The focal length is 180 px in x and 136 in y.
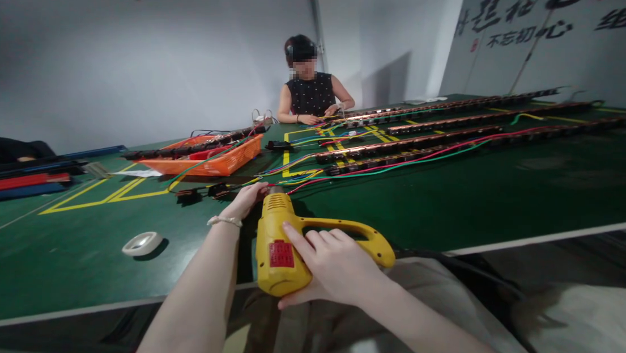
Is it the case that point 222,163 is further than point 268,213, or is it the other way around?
point 222,163

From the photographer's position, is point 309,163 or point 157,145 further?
point 157,145

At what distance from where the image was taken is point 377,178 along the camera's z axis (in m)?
0.450

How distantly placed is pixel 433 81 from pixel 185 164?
11.884 feet

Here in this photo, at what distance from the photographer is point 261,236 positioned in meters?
0.282

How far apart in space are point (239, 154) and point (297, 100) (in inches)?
33.80

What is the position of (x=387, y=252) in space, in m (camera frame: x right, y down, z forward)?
(0.101, 0.136, 0.257)

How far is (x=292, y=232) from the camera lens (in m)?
0.262

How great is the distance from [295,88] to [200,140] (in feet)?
2.577

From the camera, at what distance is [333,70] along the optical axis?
217.4cm

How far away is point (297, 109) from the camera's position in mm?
1236

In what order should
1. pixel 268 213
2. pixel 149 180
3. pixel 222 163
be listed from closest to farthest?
pixel 268 213 < pixel 222 163 < pixel 149 180

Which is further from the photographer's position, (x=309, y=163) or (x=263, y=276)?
(x=309, y=163)

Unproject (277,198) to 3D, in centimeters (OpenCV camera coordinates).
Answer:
(-6.9, 5.5, 35.5)

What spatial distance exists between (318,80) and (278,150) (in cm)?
83.3

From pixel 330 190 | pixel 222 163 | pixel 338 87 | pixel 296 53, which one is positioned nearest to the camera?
pixel 330 190

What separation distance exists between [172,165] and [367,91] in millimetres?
2733

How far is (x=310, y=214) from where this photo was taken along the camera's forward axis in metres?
0.388

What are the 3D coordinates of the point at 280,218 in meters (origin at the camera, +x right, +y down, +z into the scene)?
(-0.052, 0.090, 0.303)

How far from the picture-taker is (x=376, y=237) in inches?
11.15

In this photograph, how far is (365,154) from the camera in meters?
0.582

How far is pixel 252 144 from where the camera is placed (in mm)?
674

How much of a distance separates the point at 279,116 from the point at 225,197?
0.957 meters
